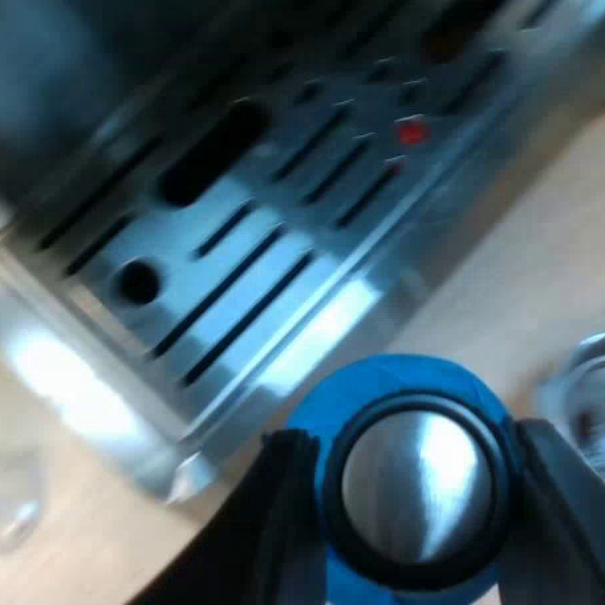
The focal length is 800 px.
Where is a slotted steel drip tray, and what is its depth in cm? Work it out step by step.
Pixel: (285, 193)
Edge pixels: (219, 30), (450, 263)
Size in the image = √((450 − 219)² + (263 − 30)²) = 328 px
True size ≈ 13.1 cm
Depth = focal length × true size ÷ size in the image = 800 × 13.1 ÷ 328 = 32.0 cm
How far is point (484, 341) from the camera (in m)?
0.33
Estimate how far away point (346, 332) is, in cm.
28.3
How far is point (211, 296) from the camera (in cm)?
28.6
